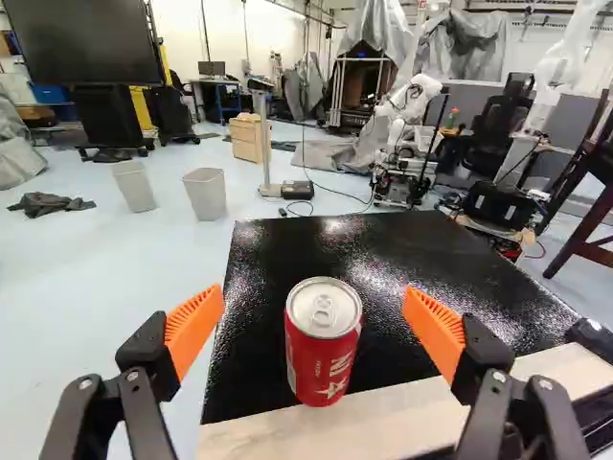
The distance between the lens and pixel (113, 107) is 9.5 feet.
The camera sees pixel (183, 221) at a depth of 6.4 feet.
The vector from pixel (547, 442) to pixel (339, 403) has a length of 0.5 feet.
